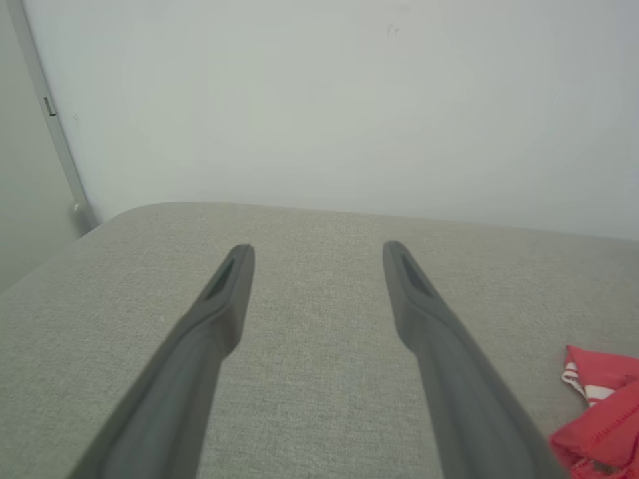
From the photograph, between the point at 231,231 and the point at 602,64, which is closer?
the point at 231,231

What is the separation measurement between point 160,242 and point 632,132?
0.788 meters

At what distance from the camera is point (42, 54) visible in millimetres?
608

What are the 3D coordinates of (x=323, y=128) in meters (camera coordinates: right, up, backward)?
(0.008, 0.210, -0.607)

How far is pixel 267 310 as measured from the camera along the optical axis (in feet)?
0.980

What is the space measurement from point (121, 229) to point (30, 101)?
410 millimetres

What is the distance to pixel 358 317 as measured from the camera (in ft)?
0.957

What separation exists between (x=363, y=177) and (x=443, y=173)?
0.156m

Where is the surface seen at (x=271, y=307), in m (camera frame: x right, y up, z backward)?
(-0.043, -0.062, -0.302)

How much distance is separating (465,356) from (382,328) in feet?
0.735

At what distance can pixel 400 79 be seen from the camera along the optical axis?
1.785 feet

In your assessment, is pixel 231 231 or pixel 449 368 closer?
pixel 449 368

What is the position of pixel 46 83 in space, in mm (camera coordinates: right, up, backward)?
(-542, 310, -636)

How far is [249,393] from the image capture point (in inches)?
9.15

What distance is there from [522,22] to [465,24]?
8.9 cm

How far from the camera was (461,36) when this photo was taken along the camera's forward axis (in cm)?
49.9

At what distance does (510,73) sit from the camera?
20.27 inches

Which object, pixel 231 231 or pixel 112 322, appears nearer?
pixel 112 322

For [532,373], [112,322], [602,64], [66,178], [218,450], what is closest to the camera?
[218,450]

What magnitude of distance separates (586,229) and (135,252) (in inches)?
31.59

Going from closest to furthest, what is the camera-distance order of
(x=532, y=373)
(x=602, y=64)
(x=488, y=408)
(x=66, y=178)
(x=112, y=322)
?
(x=488, y=408)
(x=532, y=373)
(x=112, y=322)
(x=602, y=64)
(x=66, y=178)

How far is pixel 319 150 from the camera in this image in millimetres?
630

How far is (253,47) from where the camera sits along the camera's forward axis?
0.553 metres
